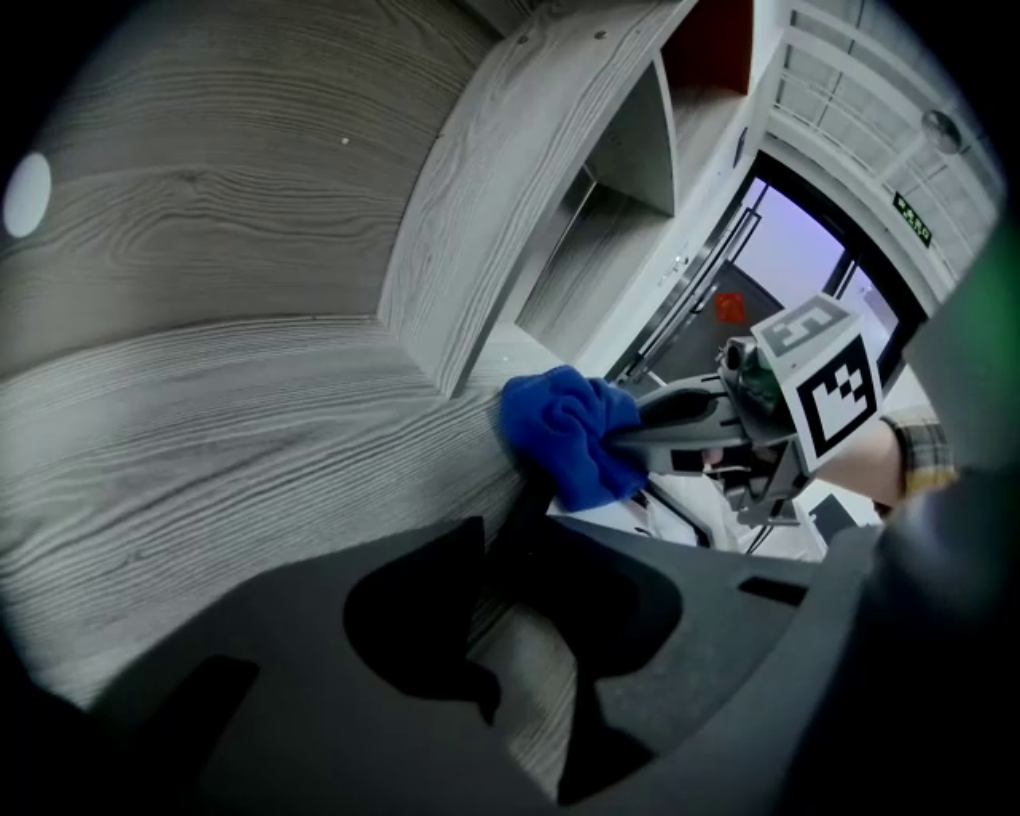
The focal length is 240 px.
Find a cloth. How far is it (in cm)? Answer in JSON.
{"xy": [558, 415], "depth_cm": 15.3}
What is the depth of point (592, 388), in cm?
17.0
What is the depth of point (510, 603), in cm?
9.4
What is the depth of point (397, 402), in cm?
14.8
